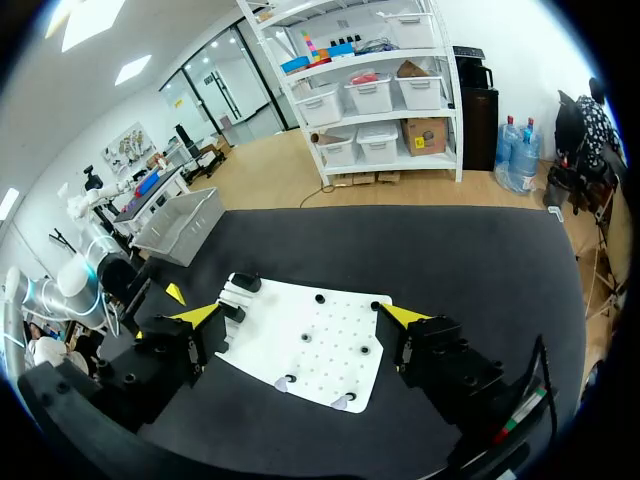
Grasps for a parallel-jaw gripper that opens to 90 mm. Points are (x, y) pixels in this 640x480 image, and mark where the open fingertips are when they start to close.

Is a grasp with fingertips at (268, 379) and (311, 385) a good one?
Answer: Yes

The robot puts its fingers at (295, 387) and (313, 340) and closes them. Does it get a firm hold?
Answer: No

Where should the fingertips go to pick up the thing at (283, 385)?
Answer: [[285, 361], [291, 405]]

